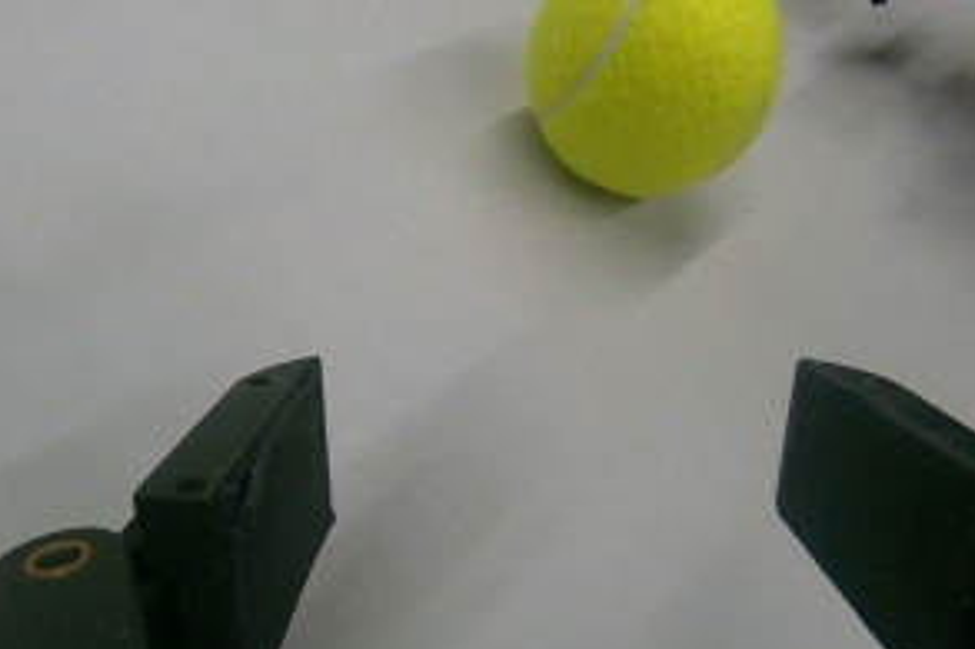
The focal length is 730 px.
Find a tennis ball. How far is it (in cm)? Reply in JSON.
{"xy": [650, 71], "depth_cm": 16.6}
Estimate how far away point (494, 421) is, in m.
0.162
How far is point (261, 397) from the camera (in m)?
0.085
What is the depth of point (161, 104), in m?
0.176
